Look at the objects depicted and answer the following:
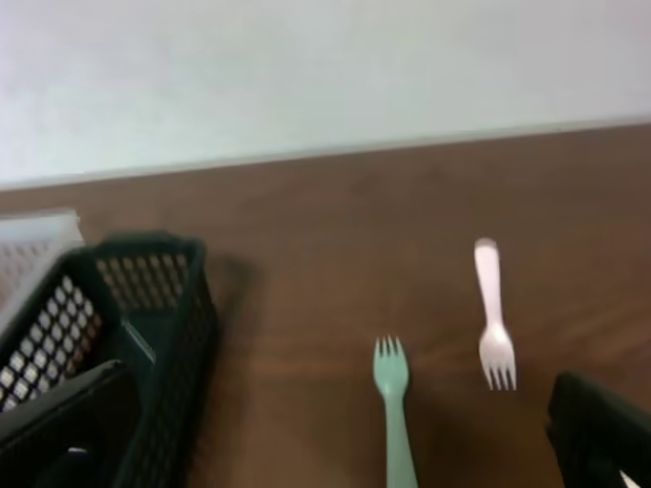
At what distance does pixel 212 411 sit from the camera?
1.104 ft

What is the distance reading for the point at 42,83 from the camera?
548 mm

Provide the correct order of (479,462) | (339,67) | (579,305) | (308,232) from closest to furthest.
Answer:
(479,462) → (579,305) → (308,232) → (339,67)

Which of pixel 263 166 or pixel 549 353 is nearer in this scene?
pixel 549 353

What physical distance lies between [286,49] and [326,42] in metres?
0.046

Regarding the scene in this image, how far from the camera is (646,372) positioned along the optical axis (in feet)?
1.001

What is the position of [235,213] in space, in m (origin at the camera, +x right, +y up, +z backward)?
(-0.107, 0.036, -0.528)

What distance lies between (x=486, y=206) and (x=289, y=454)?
1.048 feet

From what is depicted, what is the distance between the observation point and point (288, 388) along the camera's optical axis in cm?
34.1

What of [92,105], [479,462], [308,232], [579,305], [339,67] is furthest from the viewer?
[92,105]

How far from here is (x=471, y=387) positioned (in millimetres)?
318

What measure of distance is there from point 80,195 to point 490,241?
535 mm

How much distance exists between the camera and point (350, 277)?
42.1 centimetres

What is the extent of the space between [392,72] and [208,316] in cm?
35.4

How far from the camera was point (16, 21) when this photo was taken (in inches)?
19.70

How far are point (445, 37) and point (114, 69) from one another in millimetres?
392

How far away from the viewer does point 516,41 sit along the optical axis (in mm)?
497

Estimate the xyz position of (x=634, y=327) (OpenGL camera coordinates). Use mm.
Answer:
(242, -65, -334)

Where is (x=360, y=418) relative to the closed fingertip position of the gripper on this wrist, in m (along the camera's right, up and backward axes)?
(0.022, -0.090, -0.219)

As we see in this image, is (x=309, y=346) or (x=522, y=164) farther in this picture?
(x=522, y=164)

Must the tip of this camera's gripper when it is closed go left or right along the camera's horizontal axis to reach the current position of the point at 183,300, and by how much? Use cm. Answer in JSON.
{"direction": "left", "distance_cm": 10.4}

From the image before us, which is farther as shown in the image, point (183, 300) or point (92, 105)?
point (92, 105)

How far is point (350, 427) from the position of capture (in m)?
0.310

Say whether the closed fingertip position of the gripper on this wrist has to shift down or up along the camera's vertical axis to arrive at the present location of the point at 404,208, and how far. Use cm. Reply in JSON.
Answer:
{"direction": "up", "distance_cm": 7.4}

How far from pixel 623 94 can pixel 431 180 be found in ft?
0.894

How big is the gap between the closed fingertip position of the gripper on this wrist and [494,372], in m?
0.266

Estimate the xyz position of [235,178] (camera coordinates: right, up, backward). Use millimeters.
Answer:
(-119, 87, -588)
